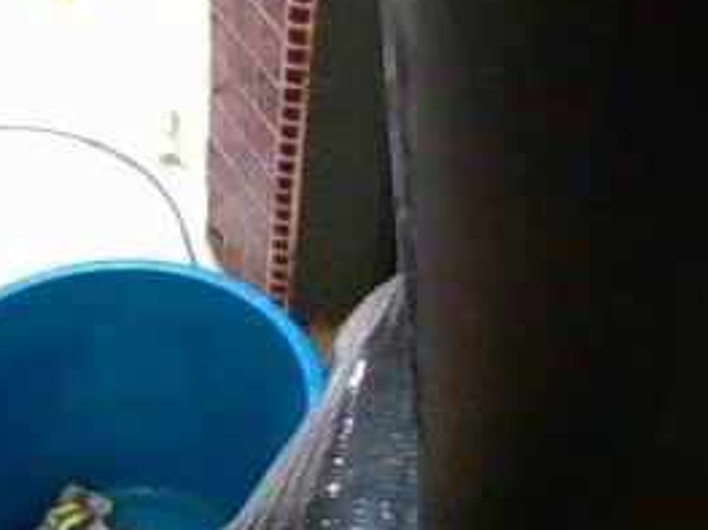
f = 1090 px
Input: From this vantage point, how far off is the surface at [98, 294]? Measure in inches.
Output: It's about 33.7 inches away.
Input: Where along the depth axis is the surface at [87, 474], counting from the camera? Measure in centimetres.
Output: The camera is 95.0 centimetres from the surface at [87, 474].
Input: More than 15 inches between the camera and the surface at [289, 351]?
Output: yes
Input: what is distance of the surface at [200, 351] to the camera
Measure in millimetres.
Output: 882 millimetres from the camera.
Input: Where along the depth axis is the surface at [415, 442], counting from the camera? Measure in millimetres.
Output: Its depth is about 65 millimetres.
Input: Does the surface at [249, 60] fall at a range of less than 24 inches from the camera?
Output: no
